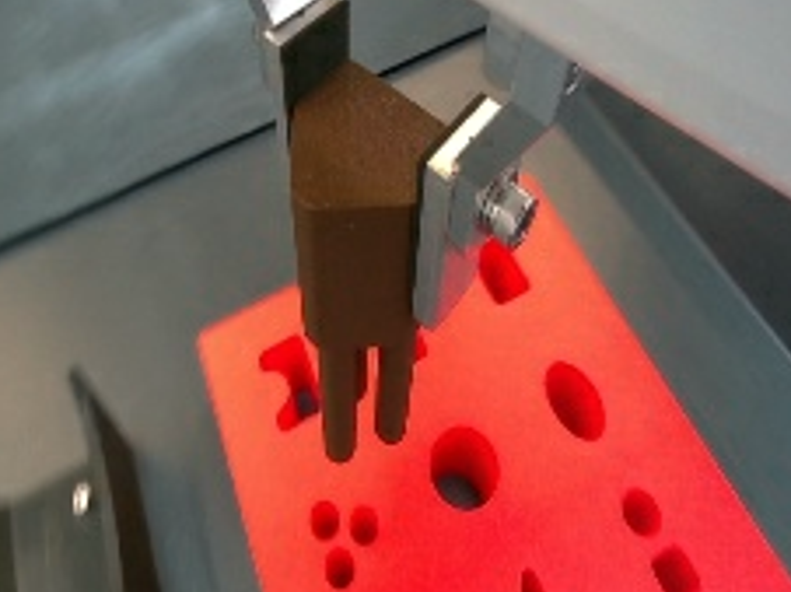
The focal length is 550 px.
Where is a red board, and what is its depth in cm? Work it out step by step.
Location: (596, 523)
Endpoints: (264, 589), (701, 441)
Apparent size = √((701 - 264)² + (589 - 441)²) = 461 px
Physical size ≈ 23.0 cm
Depth = focal length · physical size / apparent size = 550 · 23.0 / 461 = 27.4 cm
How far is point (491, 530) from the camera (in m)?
0.269
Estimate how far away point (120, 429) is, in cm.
36.2
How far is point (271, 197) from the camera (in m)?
0.435
